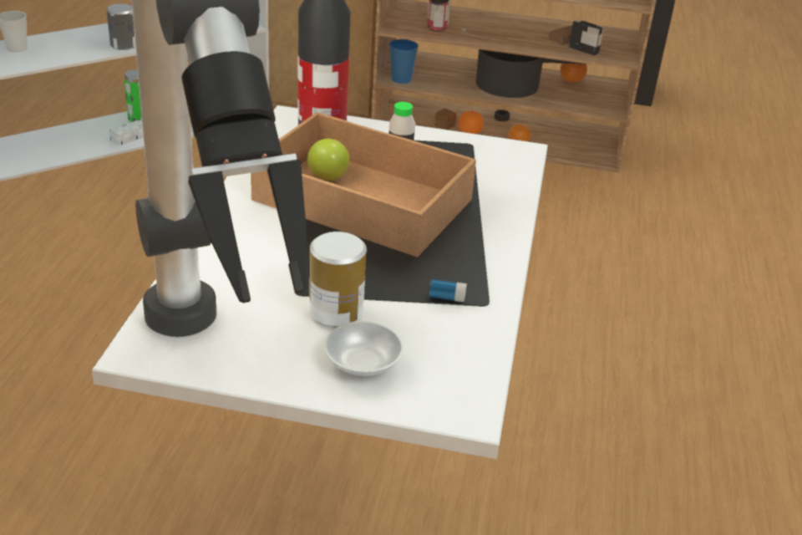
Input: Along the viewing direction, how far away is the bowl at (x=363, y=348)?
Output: 4.3 ft
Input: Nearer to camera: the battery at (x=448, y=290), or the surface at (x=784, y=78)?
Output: the battery at (x=448, y=290)
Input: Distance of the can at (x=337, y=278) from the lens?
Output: 4.3 ft
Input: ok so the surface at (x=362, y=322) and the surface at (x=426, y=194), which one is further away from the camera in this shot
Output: the surface at (x=426, y=194)
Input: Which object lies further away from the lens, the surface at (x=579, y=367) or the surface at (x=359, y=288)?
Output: the surface at (x=579, y=367)
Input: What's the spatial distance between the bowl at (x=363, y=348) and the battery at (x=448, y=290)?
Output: 0.5 ft
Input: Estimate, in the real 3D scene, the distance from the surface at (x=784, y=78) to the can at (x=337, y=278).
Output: 9.5 ft
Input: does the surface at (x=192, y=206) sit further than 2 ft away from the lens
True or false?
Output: true
